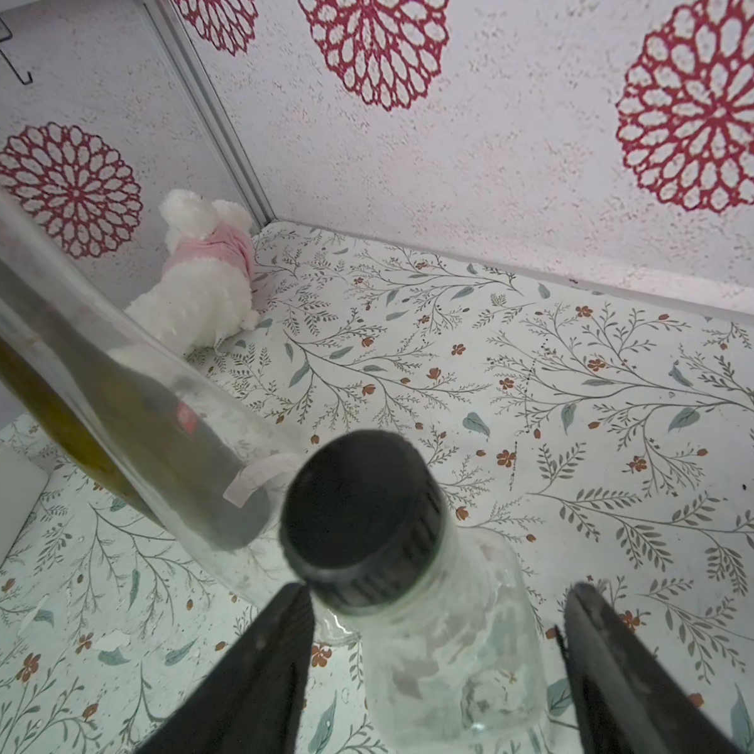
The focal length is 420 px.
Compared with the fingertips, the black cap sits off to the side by 1.4 cm left.
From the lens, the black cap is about 7.2 cm away.
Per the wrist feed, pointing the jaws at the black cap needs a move up.
